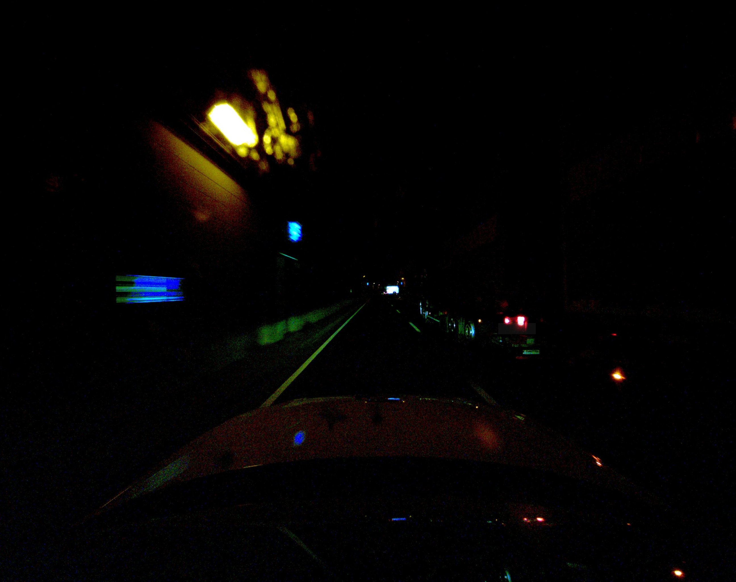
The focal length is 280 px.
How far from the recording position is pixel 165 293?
11.7 feet

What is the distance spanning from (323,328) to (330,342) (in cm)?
193

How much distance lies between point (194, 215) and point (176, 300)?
1.32 meters

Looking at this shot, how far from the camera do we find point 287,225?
28.0 feet

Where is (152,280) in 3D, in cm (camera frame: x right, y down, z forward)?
(-268, -11, 335)

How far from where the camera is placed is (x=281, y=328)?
7848mm

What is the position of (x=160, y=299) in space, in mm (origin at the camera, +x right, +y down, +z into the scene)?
(-2694, 123, 3495)

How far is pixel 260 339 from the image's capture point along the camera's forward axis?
6406 millimetres

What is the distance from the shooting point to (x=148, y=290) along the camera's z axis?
3.30 metres

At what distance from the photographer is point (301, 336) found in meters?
8.25

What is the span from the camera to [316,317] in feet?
39.9

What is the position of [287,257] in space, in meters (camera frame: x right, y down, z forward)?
(-2.64, -0.96, 8.50)

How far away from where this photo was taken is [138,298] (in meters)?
3.14

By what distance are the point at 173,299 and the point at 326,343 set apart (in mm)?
4773

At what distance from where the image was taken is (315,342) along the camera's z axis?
823cm
